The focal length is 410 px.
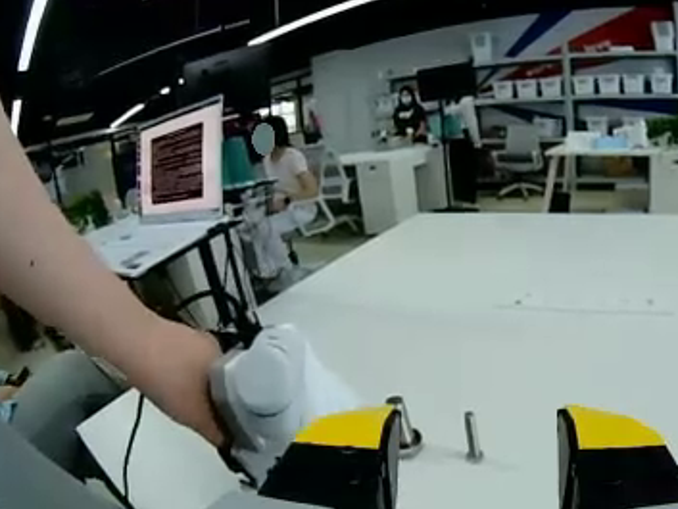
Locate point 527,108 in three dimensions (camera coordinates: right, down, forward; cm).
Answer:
(260.5, -211.9, 507.6)

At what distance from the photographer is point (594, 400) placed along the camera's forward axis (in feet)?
1.18

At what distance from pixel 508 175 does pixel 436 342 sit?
5.24m

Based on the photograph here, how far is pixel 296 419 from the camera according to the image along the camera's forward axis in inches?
8.23

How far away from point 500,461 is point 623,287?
44.5 centimetres

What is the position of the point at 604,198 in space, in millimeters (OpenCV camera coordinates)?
(2747, -583, 3568)

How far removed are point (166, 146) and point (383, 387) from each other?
2.511 feet

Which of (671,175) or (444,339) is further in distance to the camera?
(671,175)

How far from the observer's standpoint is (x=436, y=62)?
5.55m

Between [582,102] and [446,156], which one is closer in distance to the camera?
[446,156]

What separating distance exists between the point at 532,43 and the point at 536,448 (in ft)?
19.98

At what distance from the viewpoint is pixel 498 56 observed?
515.3 centimetres

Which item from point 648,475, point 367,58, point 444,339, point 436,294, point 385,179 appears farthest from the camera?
point 367,58

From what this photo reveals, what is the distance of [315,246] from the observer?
4159 mm

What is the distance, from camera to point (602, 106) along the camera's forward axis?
4381 mm

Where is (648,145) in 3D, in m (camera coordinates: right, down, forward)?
(2.537, -0.934, 2.583)

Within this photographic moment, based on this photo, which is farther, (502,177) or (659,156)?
(502,177)

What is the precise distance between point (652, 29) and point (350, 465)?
20.146 ft

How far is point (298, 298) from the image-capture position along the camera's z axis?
2.763 ft

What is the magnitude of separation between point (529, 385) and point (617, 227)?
2.327 feet

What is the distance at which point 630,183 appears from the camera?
11.987 ft

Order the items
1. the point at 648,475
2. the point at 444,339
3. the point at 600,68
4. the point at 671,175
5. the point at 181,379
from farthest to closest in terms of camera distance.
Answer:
1. the point at 600,68
2. the point at 671,175
3. the point at 444,339
4. the point at 181,379
5. the point at 648,475

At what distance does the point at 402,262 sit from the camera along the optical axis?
93.7cm
